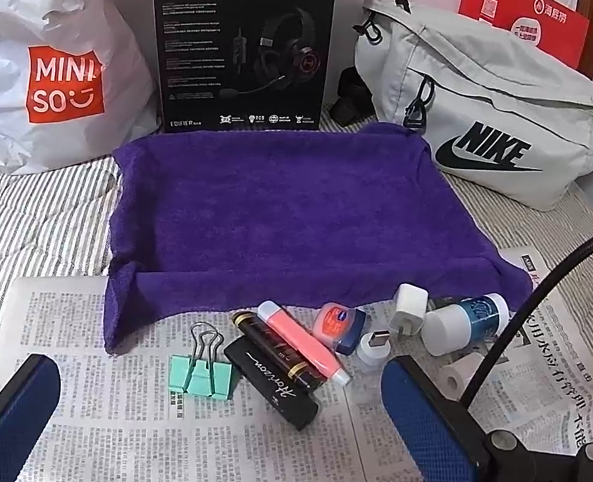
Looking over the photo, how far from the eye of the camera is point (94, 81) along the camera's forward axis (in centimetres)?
31.8

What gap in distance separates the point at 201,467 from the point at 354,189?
12.44 inches

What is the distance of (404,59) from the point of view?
0.407 m

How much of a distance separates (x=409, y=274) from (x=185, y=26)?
352 mm

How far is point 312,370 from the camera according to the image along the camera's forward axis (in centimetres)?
25.8

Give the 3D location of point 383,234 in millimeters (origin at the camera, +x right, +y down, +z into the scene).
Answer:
(87, -7, 375)

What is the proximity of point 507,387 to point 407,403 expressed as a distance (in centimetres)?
24.2

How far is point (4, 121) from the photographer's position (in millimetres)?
326

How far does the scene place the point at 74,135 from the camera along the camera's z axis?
1.193ft

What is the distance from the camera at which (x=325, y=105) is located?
0.578m

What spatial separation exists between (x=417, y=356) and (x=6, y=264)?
0.380 metres

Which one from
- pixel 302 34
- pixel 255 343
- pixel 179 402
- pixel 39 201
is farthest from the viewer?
pixel 302 34

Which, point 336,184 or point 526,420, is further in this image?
point 336,184

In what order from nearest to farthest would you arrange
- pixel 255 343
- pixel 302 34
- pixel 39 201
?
pixel 255 343
pixel 39 201
pixel 302 34

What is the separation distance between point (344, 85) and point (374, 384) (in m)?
0.449

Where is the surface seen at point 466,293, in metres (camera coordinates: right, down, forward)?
(0.160, 0.046, 0.330)

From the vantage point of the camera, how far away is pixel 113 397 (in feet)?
0.744

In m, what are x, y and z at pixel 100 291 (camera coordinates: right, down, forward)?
(-0.161, 0.043, 0.287)

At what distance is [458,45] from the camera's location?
394 mm

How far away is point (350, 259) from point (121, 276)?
197 mm

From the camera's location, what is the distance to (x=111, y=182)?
39.3cm

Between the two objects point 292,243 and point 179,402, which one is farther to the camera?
point 292,243

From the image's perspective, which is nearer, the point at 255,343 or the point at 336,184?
the point at 255,343
